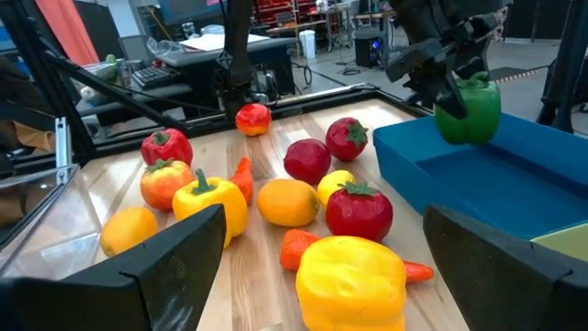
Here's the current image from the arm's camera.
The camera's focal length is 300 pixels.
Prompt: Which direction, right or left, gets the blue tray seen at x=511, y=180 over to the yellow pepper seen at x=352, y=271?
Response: left

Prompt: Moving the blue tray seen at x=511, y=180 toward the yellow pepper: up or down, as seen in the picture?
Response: down

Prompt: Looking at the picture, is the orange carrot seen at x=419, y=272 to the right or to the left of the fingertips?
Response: right

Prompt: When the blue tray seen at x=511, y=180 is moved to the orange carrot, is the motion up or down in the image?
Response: down

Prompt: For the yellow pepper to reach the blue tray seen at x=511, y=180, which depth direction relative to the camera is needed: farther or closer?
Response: farther

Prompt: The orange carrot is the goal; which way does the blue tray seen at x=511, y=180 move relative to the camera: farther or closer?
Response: closer

